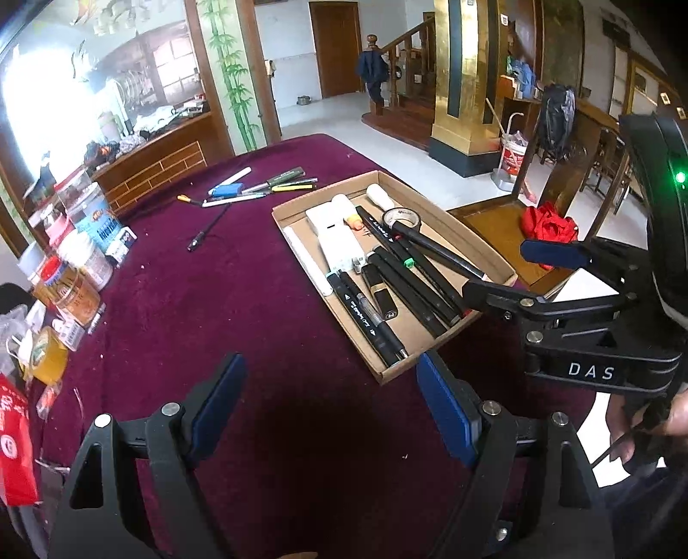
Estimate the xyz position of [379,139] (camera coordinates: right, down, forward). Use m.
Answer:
(0.514, -1.494, 2.456)

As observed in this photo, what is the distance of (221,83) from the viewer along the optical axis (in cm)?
95.7

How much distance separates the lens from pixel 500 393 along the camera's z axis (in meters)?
0.22

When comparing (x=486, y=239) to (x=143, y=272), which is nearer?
(x=143, y=272)

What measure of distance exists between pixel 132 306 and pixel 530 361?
0.49 meters

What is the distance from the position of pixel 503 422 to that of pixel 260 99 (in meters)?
1.46

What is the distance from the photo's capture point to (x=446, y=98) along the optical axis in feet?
5.24

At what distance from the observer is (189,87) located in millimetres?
862

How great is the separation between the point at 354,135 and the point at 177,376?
296.5 centimetres

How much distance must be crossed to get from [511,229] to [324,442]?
89.3cm

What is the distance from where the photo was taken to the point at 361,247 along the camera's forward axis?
1.206ft

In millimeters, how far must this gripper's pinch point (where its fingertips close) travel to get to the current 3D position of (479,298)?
88

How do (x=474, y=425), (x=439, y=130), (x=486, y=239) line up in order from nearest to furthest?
(x=474, y=425), (x=486, y=239), (x=439, y=130)

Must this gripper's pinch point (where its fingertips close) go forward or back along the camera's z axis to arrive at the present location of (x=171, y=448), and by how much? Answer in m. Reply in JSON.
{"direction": "back", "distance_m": 0.078}

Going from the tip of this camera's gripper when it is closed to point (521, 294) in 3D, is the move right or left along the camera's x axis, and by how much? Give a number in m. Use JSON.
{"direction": "right", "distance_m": 0.096}

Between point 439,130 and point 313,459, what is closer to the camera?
point 313,459

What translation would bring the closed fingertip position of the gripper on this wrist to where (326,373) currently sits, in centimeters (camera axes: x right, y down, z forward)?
(-0.4, 5.9, 13.6)

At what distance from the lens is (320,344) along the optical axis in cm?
29.0

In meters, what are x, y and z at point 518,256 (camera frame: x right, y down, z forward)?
(0.585, -0.084, 0.676)

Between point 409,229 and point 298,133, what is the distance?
314.0 cm

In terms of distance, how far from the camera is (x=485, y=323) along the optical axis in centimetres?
27.4

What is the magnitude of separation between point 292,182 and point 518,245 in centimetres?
71.9

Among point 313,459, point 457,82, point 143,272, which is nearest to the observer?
point 313,459

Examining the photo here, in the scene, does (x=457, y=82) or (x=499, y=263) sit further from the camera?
(x=457, y=82)

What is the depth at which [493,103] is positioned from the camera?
1.40 metres

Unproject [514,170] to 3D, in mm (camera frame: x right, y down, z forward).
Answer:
(1556, -960, 1709)

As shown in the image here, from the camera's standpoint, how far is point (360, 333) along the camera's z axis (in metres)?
0.29
